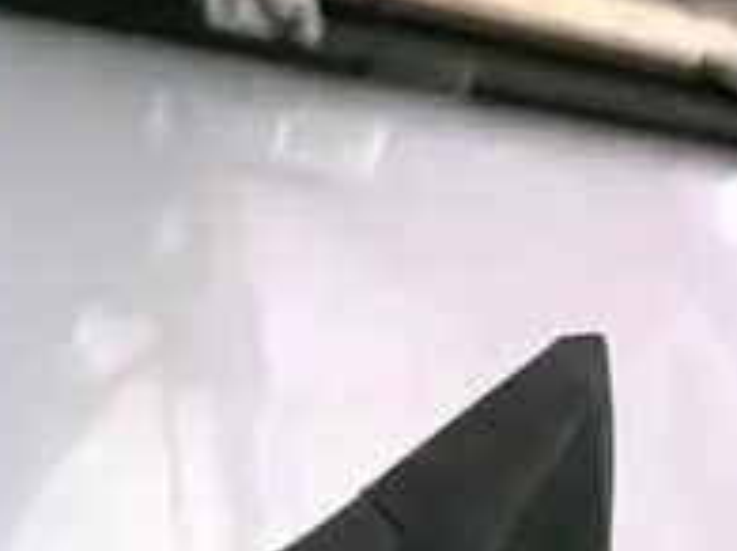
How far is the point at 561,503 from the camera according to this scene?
81mm

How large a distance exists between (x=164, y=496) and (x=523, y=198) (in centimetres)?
24.0

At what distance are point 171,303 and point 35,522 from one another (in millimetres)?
102

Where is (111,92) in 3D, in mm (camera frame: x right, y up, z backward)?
(-100, 76, -536)

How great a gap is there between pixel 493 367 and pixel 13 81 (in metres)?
0.219

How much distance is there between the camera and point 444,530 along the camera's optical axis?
2.80 inches

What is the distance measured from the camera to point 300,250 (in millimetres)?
492

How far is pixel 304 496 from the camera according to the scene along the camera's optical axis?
400 millimetres

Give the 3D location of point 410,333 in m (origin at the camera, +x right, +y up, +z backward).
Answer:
(0.017, -0.022, -0.473)

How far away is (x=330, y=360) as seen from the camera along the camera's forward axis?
0.450m

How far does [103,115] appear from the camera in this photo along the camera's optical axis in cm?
52.2

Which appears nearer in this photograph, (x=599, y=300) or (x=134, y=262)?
(x=134, y=262)

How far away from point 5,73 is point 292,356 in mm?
175

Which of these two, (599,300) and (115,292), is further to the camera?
(599,300)

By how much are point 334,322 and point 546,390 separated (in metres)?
0.375

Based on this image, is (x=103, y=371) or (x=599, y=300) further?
(x=599, y=300)

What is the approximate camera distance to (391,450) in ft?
1.393

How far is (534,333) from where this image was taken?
494 millimetres

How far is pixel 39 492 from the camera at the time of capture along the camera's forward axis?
1.241 ft

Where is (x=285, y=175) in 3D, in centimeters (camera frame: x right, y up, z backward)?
(-3.1, 4.2, -52.6)

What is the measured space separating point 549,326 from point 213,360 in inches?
5.44
